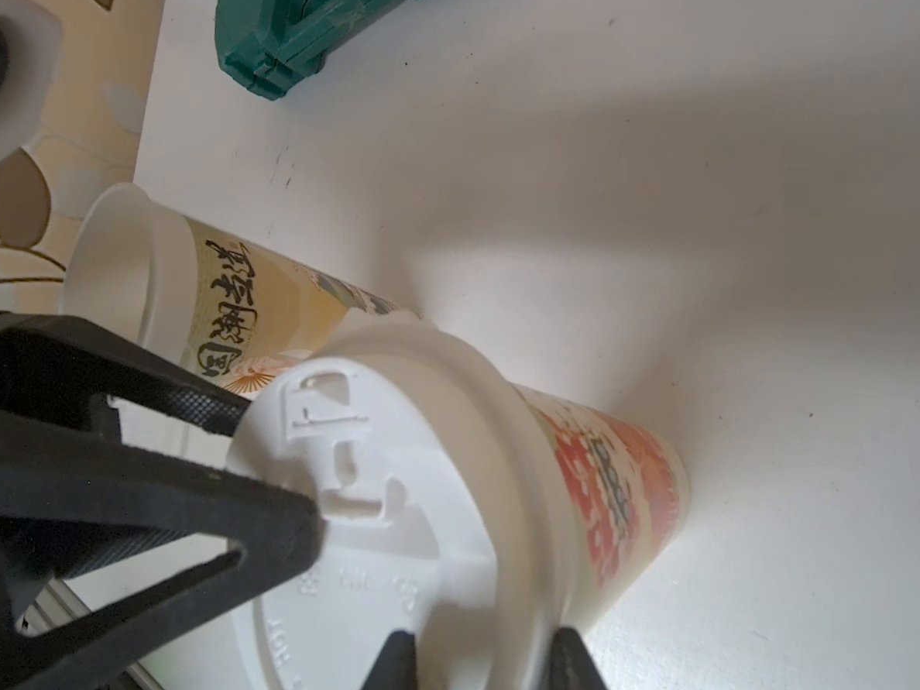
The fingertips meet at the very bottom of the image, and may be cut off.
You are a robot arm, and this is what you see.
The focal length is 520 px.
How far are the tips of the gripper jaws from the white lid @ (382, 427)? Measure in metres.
0.044m

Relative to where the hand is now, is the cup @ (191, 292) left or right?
Left

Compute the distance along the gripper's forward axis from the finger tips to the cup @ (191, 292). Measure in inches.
5.1in

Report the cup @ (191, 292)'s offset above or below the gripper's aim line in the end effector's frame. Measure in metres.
0.021m up

